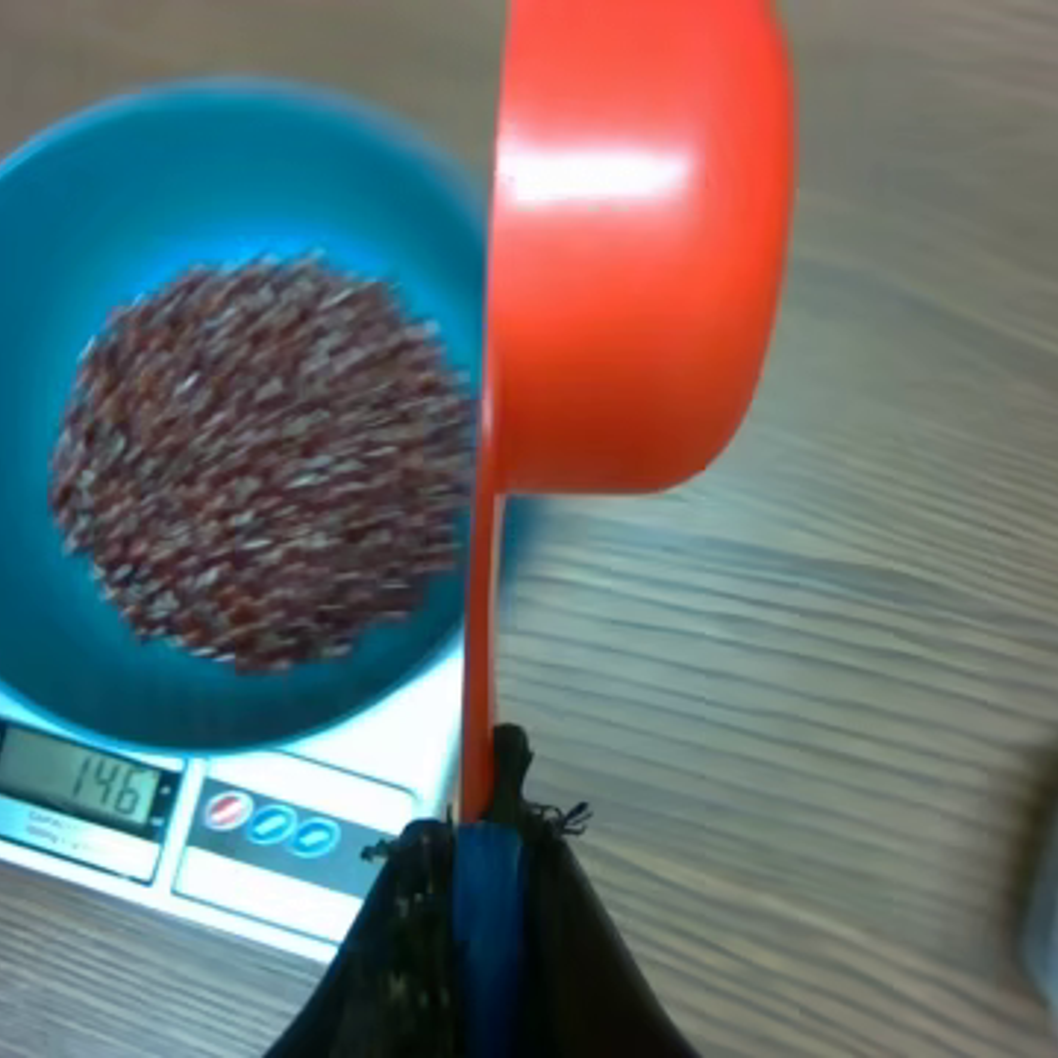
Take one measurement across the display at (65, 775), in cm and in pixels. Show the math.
Real span ~ 5.0 cm
Edge pixels: (2, 755), (151, 803)
Span in the image = sqrt((151 - 2)**2 + (803 - 755)**2) = 157 px
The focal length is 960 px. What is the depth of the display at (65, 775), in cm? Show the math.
Depth = focal length * real span / span in the image = 960 * 5.0 / 157 = 30.6 cm
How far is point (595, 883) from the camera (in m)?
0.32
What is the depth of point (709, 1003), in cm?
31.5
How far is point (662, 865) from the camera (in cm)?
31.9
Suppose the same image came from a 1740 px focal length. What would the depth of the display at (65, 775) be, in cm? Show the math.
Depth = focal length * real span / span in the image = 1740 * 5.0 / 157 = 55.4 cm
